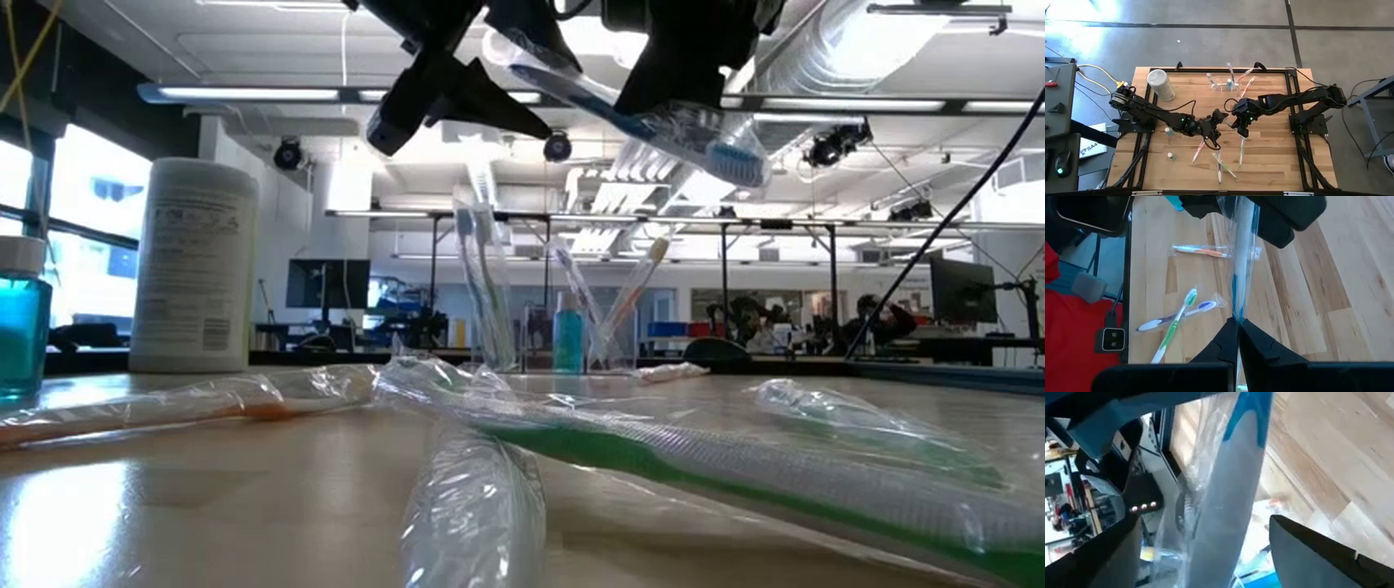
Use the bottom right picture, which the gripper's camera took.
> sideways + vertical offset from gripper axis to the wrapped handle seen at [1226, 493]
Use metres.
In the plane perpendicular to the gripper's axis, the tool must move to align with the wrapped handle seen at [1226, 493] by 0.003 m to the right and 0.018 m up.
